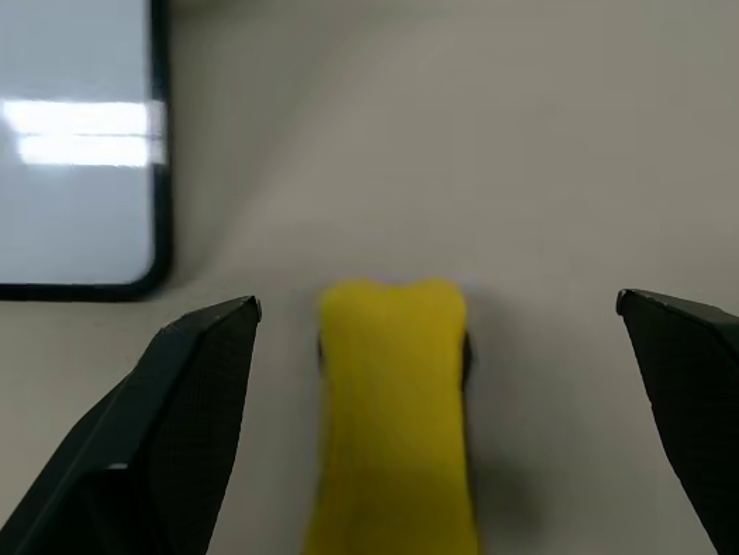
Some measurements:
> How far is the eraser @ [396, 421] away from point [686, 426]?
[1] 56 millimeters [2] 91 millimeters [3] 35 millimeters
1
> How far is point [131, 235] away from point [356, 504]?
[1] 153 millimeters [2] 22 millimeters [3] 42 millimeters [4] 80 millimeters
4
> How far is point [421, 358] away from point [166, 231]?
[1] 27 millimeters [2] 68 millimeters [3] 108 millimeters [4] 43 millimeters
2
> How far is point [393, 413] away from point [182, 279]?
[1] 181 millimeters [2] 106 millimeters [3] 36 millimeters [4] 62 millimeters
4
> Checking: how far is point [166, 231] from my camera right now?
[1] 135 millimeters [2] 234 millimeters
1
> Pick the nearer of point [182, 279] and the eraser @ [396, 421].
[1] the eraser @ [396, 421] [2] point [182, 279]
1
